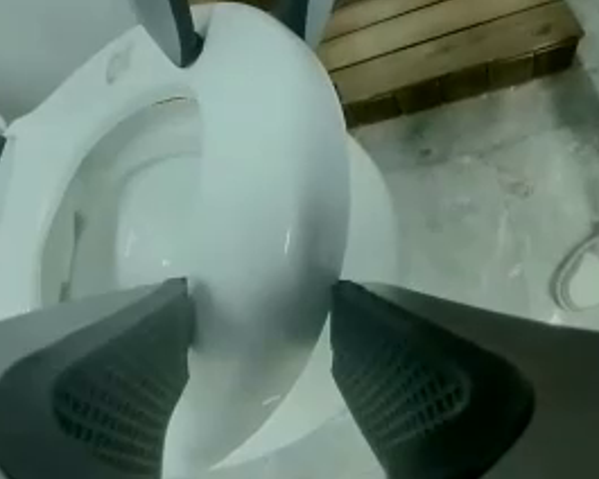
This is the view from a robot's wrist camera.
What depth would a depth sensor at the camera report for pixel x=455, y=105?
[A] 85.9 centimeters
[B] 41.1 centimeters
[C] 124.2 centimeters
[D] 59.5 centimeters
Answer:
D
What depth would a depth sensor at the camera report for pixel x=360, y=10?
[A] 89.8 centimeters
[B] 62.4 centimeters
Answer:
B
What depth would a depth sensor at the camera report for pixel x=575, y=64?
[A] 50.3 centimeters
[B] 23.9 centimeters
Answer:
A
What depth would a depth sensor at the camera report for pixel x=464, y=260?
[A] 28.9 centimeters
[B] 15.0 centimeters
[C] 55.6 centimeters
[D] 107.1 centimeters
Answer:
C
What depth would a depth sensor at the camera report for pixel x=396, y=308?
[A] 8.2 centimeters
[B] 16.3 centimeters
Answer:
A
